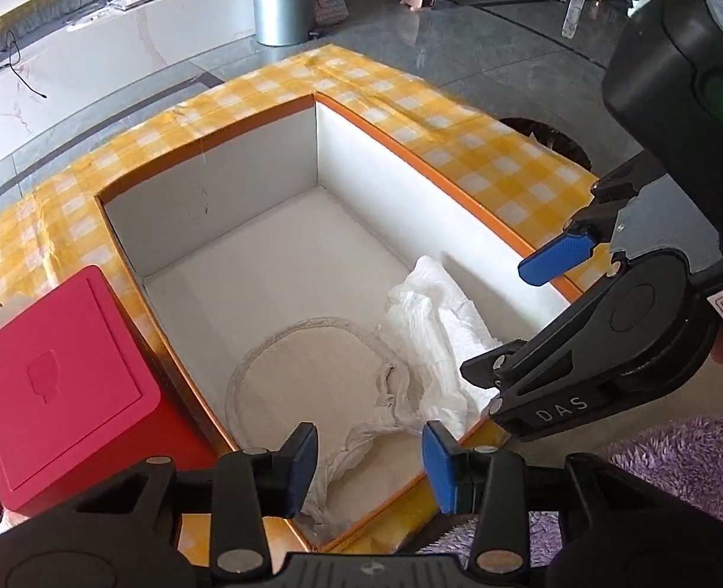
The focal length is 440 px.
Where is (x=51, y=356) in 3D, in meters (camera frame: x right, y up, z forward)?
(-0.167, -0.030, 0.194)

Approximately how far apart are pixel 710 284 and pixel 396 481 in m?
0.229

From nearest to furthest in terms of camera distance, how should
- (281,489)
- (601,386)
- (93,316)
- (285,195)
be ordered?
(281,489)
(601,386)
(93,316)
(285,195)

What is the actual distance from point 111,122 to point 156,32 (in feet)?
1.377

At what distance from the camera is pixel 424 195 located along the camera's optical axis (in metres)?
0.323

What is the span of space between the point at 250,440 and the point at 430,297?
156 mm

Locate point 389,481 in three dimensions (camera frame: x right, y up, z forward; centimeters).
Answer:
(1.8, -12.2, 27.1)

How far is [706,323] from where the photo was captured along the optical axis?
0.329ft

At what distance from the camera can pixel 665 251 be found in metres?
0.118

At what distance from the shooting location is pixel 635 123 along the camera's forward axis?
3.17 inches

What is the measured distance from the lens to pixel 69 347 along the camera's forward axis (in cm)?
19.8

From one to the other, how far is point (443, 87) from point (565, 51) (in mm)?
938

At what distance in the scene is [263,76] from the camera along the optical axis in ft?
1.918

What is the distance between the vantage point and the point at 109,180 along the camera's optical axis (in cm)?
44.6

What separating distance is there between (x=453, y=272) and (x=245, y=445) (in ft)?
0.652

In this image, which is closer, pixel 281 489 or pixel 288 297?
pixel 281 489

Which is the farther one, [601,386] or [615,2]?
[615,2]

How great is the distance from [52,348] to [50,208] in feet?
1.070

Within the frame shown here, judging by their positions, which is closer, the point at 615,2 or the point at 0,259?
the point at 0,259

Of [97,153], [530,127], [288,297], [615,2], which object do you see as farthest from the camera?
[615,2]

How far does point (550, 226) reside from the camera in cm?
42.4

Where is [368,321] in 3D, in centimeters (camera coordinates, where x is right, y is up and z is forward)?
(0.5, -2.1, 34.7)

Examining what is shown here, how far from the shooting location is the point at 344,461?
26.4cm
